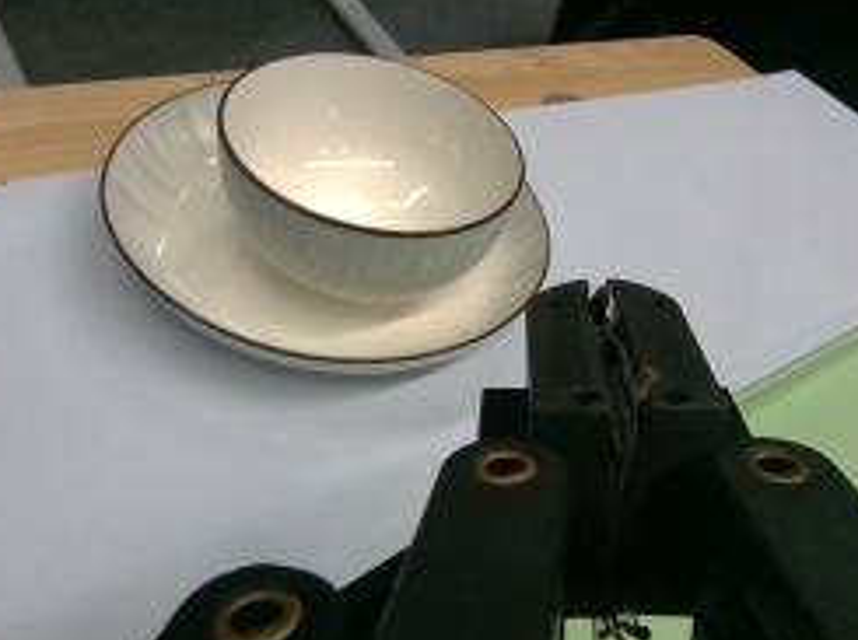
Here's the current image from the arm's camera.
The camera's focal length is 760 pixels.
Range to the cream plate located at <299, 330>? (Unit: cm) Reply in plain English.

From where the picture was taken, the cream plate located at <299, 330> is about 29.3 cm away.

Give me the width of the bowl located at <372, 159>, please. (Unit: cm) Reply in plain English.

The physical width of the bowl located at <372, 159> comes out to 11.0 cm.

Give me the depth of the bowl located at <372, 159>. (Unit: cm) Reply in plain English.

The bowl located at <372, 159> sits 32.8 cm from the camera.

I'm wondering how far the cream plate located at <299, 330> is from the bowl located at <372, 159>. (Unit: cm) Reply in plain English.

Going straight from the bowl located at <372, 159> to the cream plate located at <299, 330> covers 8.4 cm.

